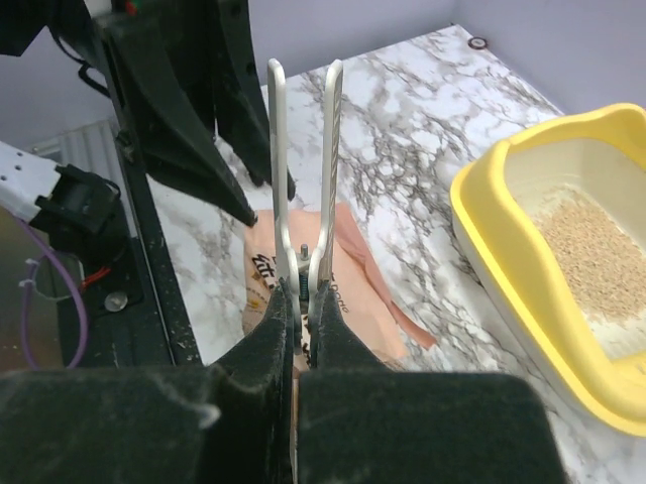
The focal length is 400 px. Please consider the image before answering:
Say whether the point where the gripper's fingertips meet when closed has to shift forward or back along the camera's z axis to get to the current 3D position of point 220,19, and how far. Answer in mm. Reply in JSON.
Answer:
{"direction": "forward", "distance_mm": 62}

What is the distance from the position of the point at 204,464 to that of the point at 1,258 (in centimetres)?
71.4

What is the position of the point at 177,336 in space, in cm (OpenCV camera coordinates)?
(-19.4, 12.0, 51.6)

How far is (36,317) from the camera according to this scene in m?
0.53

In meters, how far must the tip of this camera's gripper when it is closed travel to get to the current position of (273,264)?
0.22

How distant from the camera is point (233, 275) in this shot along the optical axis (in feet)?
1.82

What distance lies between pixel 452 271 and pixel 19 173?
535mm

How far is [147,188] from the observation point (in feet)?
2.10

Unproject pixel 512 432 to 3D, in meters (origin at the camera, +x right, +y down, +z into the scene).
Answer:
(0.015, 0.015, 0.031)

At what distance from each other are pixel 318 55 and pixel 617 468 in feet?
2.61

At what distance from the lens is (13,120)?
660 mm

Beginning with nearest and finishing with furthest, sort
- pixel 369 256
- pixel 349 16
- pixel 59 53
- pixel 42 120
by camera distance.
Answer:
pixel 369 256 < pixel 59 53 < pixel 42 120 < pixel 349 16

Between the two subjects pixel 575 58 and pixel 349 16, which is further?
pixel 349 16

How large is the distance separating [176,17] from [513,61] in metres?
0.76

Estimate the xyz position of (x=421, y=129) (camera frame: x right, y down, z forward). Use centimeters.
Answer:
(16.7, -20.0, 68.9)

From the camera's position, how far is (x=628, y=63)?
58.0 cm

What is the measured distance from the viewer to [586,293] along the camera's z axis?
20.18 inches

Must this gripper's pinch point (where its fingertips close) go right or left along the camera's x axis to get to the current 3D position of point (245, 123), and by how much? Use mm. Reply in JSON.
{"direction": "left", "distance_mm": 44}

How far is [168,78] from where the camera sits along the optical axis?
0.664ft

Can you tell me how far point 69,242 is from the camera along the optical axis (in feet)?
1.59

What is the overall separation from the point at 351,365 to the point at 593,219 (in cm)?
63.3

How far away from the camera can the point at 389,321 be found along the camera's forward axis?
37.7 cm

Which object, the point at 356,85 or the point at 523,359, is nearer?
the point at 523,359

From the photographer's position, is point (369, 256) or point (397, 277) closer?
point (369, 256)

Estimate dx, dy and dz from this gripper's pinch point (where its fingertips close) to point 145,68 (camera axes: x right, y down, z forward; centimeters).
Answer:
(-8.2, -10.6, 4.4)

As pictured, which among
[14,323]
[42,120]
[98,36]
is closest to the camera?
[98,36]

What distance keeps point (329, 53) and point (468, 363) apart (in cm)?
64.5
